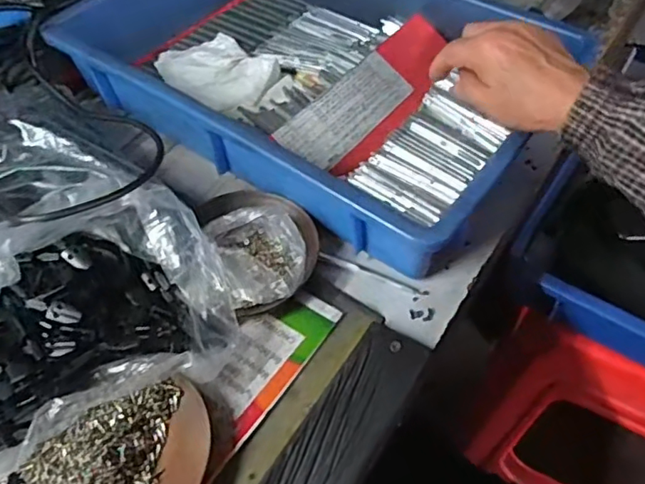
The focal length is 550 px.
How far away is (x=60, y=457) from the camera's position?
1.104 ft

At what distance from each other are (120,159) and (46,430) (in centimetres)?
21.3

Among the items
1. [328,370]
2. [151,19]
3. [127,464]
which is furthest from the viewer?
[151,19]

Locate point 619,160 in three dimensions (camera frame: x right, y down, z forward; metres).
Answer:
(0.186, -0.051, 0.332)

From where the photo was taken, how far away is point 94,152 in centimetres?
45.7

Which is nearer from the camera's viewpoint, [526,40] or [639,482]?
[526,40]

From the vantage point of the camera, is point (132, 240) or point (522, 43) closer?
point (522, 43)

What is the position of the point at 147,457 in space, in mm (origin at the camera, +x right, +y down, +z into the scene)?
(-106, 132, 347)

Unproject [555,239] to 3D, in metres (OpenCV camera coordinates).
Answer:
(0.243, -0.002, 0.556)

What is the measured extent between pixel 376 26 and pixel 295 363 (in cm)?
40.6

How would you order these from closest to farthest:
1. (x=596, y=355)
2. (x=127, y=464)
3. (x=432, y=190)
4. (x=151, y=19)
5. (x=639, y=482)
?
(x=127, y=464)
(x=432, y=190)
(x=596, y=355)
(x=151, y=19)
(x=639, y=482)

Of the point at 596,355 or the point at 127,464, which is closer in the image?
the point at 127,464

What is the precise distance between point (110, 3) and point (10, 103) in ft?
0.522

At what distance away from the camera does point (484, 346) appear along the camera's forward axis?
1087 millimetres

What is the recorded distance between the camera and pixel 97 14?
22.14 inches

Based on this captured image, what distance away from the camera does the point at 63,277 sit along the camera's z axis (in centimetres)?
40.5

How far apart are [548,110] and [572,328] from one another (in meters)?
0.261

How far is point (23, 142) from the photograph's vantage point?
1.479 feet

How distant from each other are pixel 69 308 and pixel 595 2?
2.212 feet

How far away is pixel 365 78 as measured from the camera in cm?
51.5

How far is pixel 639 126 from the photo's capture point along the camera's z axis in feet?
1.050

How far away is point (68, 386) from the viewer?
0.367m

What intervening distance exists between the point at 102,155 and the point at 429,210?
0.266m
